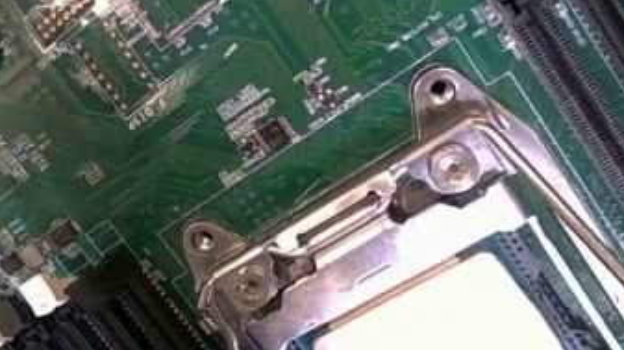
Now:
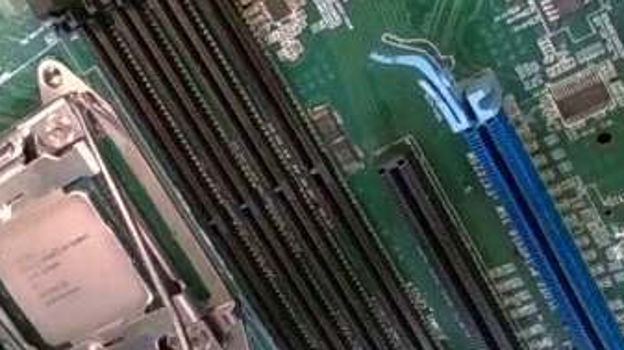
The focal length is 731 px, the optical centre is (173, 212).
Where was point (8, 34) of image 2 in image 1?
[366, 37]
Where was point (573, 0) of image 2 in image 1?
out of view
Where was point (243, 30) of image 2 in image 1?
out of view
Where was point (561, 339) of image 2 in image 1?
out of view
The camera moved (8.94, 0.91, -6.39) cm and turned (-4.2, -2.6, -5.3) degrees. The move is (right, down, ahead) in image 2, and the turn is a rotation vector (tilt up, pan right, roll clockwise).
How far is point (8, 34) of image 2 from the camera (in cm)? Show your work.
Same point in image 1: (366, 37)
Lens distortion: small
Corrected for the turn = (366, 37) rotated by (4.2, 2.6, 5.3) degrees = (425, -3)
Shift in x = 425 - 8 = 417 px
Pixels from centre = 425 - 173 = 252 px
Depth = (focal length * move right - pixels from centre * move ahead) / shift = (731 * 8.94 - 252 * (-6.39)) / 417 = (6535.14 - (-1610.28)) / 417 = 8145.42 / 417 = 19.5 cm
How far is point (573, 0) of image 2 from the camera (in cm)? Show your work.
Same point in image 1: out of view, so can't triangulate
Estimated depth ~ 14.7 cm
